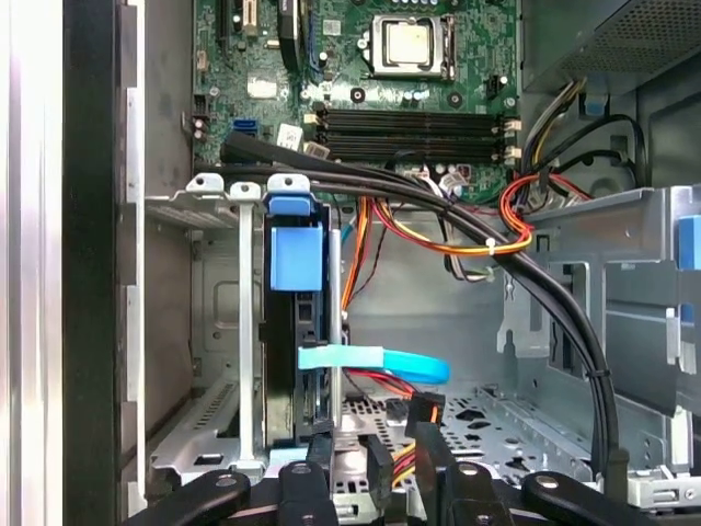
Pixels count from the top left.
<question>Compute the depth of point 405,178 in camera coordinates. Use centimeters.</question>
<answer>27.2</answer>
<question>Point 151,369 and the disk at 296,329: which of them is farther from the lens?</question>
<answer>point 151,369</answer>
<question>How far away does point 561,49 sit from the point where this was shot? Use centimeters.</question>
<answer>29.1</answer>
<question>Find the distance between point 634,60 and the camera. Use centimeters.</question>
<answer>29.5</answer>
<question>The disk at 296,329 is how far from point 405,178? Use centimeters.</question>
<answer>13.3</answer>
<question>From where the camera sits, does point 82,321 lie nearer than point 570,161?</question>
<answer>yep</answer>
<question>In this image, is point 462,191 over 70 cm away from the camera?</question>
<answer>nope</answer>
